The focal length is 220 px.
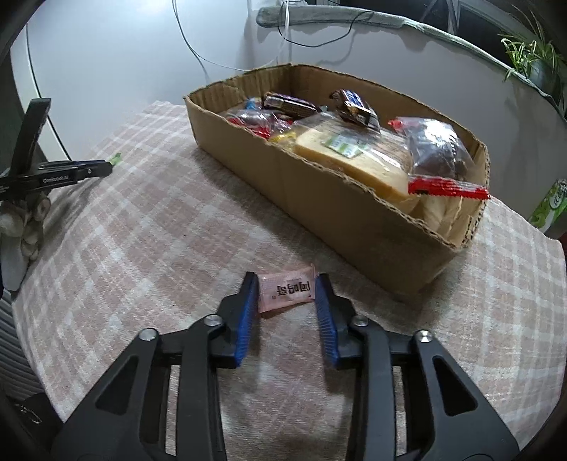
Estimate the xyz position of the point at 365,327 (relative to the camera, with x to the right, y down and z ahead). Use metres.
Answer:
(0.030, 0.039, 0.071)

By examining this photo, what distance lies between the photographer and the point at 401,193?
120 mm

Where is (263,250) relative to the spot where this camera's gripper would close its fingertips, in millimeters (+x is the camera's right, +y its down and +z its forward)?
(-16, -19, 17)

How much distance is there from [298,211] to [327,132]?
74 mm

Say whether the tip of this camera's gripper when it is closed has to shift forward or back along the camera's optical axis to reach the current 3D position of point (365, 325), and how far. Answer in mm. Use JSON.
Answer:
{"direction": "back", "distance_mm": 57}

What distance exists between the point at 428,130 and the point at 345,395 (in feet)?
0.532

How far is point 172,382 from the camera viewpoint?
0.287ft

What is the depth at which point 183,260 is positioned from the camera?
0.465 ft

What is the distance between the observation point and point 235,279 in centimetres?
13.3

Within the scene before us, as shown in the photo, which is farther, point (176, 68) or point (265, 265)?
point (176, 68)

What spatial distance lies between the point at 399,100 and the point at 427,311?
0.204 metres

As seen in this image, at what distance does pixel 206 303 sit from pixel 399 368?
0.410 ft

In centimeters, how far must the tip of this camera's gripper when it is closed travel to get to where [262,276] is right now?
1.7

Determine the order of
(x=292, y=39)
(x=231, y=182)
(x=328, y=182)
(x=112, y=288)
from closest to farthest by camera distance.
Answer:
(x=328, y=182)
(x=112, y=288)
(x=231, y=182)
(x=292, y=39)

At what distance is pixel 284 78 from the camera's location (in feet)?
0.824

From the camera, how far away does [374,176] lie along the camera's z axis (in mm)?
130

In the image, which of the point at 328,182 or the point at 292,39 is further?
the point at 292,39

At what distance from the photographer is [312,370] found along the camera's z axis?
0.321ft

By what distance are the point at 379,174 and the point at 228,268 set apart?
11.6 centimetres

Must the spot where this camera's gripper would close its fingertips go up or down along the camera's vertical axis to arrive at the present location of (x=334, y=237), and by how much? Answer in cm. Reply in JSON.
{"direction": "up", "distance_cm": 2.8}

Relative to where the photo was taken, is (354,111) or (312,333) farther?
(354,111)

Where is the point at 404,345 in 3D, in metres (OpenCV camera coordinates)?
(0.046, 0.046, 0.065)

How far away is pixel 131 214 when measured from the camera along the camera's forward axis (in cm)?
17.0

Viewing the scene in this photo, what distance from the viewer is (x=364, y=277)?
0.425 ft

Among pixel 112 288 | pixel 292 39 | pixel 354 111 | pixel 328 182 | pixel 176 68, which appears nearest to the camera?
pixel 328 182

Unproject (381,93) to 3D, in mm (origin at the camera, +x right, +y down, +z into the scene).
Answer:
(107, -145, 194)
